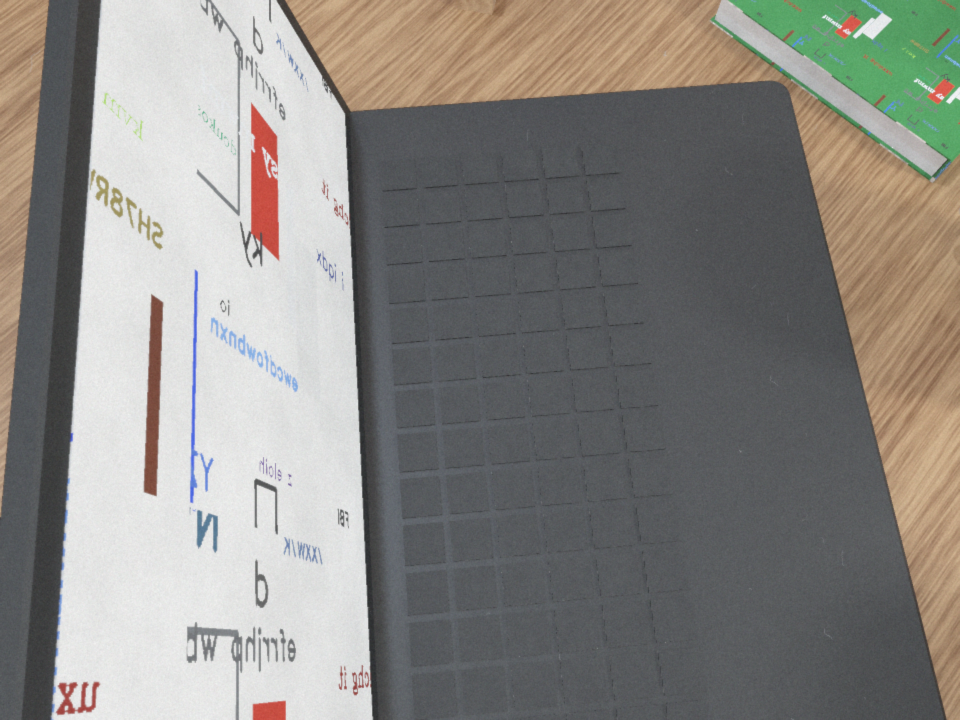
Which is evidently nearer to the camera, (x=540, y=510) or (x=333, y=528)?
(x=333, y=528)

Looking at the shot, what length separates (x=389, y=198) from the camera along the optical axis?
1.336 feet

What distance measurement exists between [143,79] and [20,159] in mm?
241

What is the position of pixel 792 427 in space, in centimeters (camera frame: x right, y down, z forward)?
(13.2, 2.8, 37.2)

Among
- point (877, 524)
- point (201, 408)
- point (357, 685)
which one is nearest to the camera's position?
point (201, 408)

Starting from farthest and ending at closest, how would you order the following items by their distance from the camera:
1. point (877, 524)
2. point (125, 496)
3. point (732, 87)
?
1. point (732, 87)
2. point (877, 524)
3. point (125, 496)

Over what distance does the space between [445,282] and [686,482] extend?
0.135m

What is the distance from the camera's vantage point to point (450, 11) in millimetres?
460

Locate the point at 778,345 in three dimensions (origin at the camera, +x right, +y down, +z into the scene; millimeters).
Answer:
(130, -6, 384)

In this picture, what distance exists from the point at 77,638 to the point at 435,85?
33.9 centimetres

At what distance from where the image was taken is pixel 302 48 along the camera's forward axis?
0.366 m

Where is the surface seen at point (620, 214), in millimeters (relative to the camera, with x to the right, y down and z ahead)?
(64, -67, 405)

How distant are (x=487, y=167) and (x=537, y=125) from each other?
3.4cm

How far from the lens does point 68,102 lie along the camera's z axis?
19.6 cm

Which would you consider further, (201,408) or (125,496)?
(201,408)

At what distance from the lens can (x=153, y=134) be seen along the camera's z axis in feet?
0.756

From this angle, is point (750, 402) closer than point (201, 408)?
No

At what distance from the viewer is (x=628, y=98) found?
1.403 ft

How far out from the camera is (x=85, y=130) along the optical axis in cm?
20.1

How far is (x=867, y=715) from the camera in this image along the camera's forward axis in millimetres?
334

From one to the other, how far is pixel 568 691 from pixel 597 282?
17.2 cm

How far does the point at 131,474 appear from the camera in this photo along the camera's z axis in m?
0.197

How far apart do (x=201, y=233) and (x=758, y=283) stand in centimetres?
25.0
